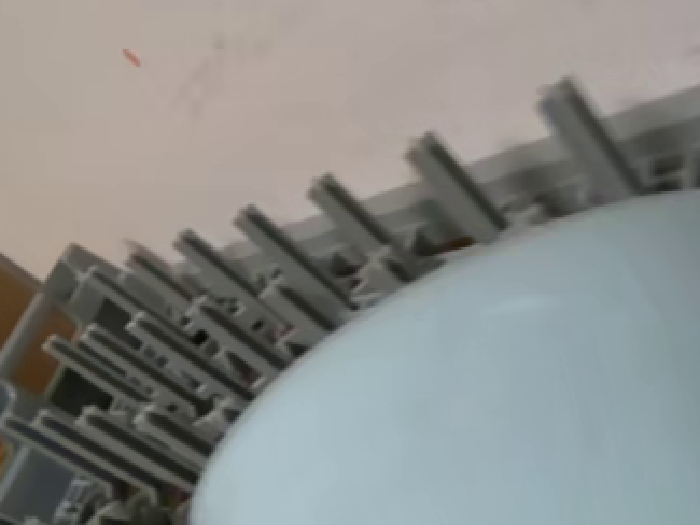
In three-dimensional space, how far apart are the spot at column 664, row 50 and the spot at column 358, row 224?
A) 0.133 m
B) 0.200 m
A
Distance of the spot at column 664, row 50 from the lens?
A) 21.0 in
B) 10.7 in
B
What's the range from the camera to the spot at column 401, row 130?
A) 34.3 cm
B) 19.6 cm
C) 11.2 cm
A
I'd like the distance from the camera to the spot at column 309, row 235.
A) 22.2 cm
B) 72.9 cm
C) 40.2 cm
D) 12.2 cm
C
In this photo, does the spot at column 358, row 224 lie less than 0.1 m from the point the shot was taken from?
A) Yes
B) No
B
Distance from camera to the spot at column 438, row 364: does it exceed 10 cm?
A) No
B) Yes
A
